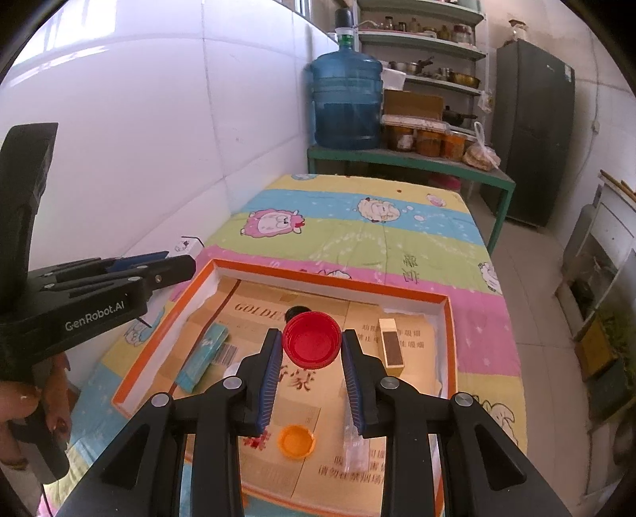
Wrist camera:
Operator: What distance is the spot at (310, 117) from the camera at?
Robot: 80.6 cm
Operator: Looking at this photo, would you say the spot at (275, 168) is nearer to the camera than the red cap at (312, 338)?
Robot: no
Operator: Please report how much more distance separates the camera from the spot at (520, 288) than from the spot at (302, 429).
Robot: 78.5 cm
Operator: How far back from the lens is the spot at (106, 255)?
Robot: 23.3 cm
Operator: Tell me how far into the scene the spot at (236, 187) sits, measured from the camera.
Robot: 49.4 cm
